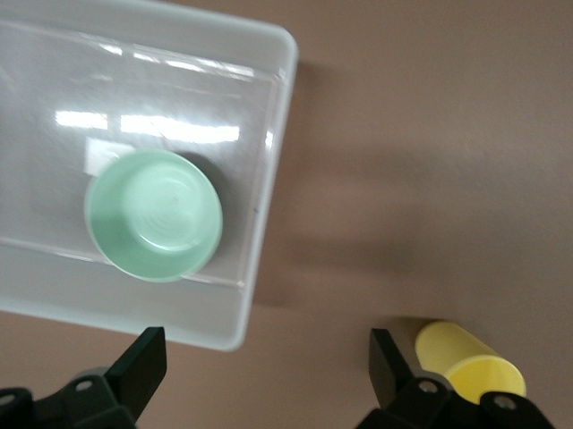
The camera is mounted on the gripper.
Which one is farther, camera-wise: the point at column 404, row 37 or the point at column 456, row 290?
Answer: Looks like the point at column 456, row 290.
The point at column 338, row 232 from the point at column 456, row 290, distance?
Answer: 14.4 cm
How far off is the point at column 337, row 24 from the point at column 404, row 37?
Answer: Just about 6.4 cm.
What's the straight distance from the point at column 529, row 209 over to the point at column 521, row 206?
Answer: My estimate is 1.0 cm.
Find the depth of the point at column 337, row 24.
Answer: About 31.7 cm.
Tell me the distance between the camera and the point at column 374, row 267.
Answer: That's 36.5 cm.
